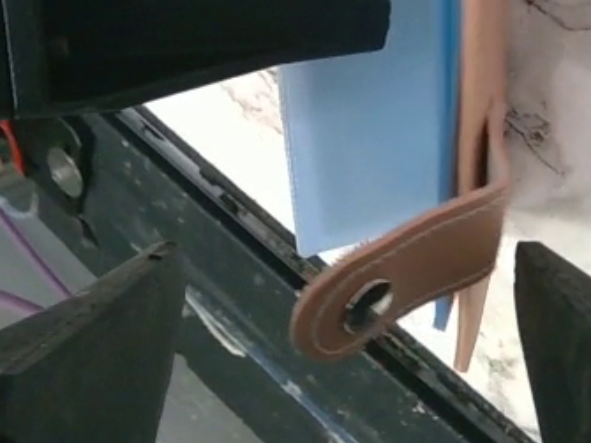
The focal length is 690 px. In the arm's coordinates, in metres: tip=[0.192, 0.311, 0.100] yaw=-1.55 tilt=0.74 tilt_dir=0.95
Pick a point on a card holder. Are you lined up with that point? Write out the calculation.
Card holder: at (441, 255)
Where the gripper would land if lowered vertically: (527, 126)
Gap right in the picture: about 0.019 m (as if seen from straight overhead; perspective puts the point's pixel left of the landing spot)
Gap up in the picture: about 0.005 m (as if seen from straight overhead; perspective puts the point's pixel below the landing spot)
Picture right, in the arm's axes = (cos(yaw), sin(yaw)) = (cos(-1.55), sin(-1.55)) = (0.021, -1.000)
Picture up, in the arm's axes = (-sin(yaw), cos(yaw)) = (1.000, 0.021)
Move = gap right * picture right + gap up * picture up = 0.019 * (0.021, -1.000) + 0.005 * (1.000, 0.021) = (0.005, -0.019) m
Goal = tip + move = (0.192, 0.311) + (0.005, -0.019) = (0.197, 0.292) m
Length of the move = sqrt(0.005^2 + (-0.019)^2) = 0.01965 m
Lined up (within 0.02 m)? 0.01965 < 0.02, so yes
